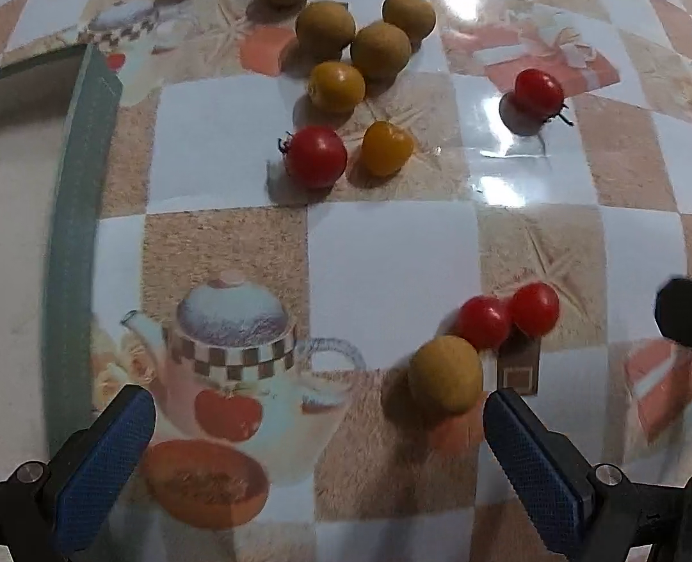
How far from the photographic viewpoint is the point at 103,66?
128 mm

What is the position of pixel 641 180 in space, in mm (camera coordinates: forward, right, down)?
(160, 156, -51)

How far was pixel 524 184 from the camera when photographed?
15.5 centimetres

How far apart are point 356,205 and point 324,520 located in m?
0.126

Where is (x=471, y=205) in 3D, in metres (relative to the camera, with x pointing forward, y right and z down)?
(0.152, 0.051, -0.030)

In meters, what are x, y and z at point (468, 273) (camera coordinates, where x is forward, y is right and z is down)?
(0.149, 0.048, -0.003)

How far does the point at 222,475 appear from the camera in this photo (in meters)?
0.137

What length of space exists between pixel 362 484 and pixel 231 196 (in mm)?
124

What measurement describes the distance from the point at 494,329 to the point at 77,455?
0.432ft

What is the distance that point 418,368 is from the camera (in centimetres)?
12.9

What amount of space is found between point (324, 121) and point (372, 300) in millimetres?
75

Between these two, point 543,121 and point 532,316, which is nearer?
point 532,316

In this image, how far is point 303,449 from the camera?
0.460ft

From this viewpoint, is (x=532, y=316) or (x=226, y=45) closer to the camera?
(x=532, y=316)

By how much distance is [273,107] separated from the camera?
6.03 inches

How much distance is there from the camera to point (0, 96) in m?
0.130

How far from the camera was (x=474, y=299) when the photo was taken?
0.448 feet

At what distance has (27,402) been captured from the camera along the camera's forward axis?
0.128 meters

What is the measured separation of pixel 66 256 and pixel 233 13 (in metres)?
0.140

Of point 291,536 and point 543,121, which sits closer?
point 291,536

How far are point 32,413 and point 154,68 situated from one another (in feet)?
0.561
